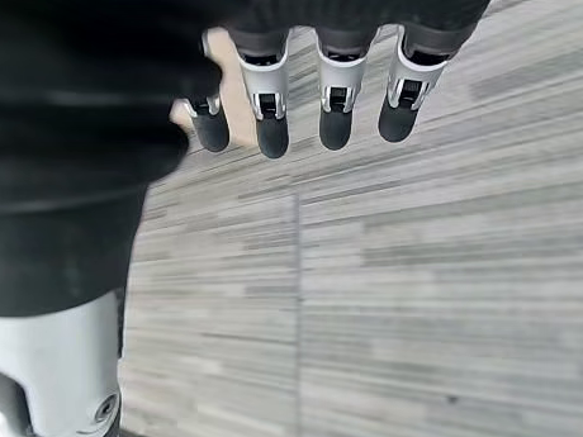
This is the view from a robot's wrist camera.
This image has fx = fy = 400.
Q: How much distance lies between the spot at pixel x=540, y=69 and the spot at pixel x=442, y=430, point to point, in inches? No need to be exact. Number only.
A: 21
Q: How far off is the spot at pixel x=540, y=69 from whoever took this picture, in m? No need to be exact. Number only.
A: 0.59
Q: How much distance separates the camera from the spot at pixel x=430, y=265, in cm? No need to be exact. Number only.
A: 65
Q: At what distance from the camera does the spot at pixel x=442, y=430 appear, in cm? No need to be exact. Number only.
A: 62
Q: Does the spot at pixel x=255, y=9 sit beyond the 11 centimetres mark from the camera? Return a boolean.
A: false
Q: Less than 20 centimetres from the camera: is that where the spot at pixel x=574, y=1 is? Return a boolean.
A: false
